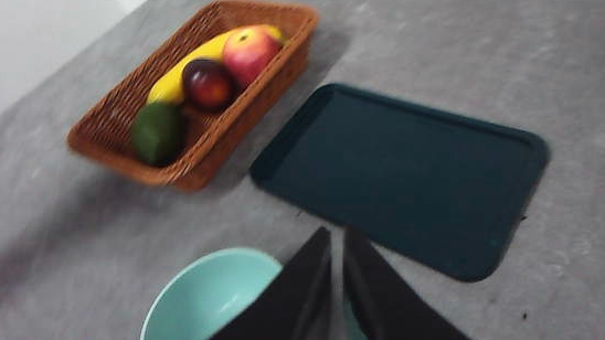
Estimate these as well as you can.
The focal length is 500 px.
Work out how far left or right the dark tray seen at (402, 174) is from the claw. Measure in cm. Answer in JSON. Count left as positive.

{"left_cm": -6.5}

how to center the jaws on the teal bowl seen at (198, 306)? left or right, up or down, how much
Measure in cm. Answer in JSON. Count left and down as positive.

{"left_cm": 11.2, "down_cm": 21.6}

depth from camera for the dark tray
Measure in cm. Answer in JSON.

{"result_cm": 48.0}

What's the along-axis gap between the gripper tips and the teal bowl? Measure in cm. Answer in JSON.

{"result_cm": 22.4}

